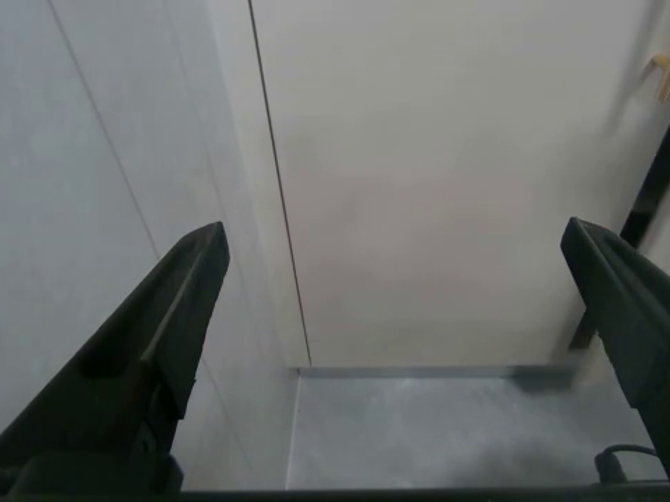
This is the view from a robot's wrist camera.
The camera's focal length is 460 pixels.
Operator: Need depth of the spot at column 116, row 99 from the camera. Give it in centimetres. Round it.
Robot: About 26 cm
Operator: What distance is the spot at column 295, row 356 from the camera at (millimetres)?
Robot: About 715 mm
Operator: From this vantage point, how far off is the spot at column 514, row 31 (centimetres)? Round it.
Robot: About 39 cm
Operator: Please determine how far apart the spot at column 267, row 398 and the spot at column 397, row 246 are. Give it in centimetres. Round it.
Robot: About 26 cm
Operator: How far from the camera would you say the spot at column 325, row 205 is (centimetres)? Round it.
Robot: About 52 cm
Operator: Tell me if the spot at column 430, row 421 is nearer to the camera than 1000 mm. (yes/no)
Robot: Yes
